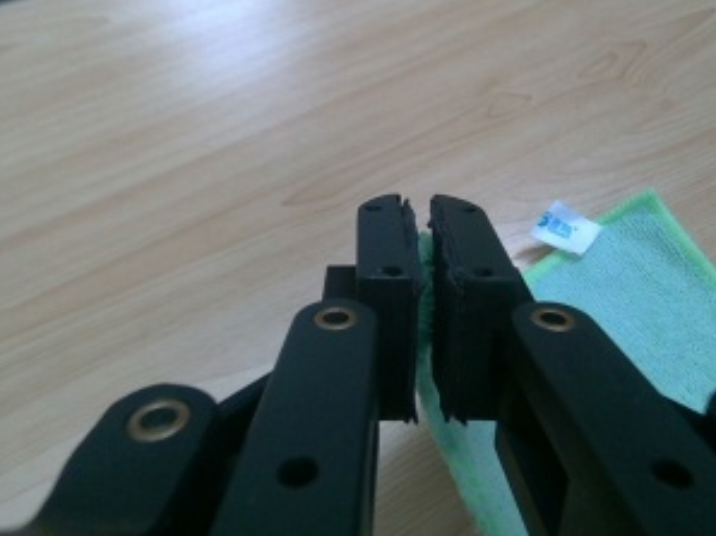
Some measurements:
**Question:** Before I do anything, I need to know how wide the white tag is.
**Answer:** approximately 2.5 cm

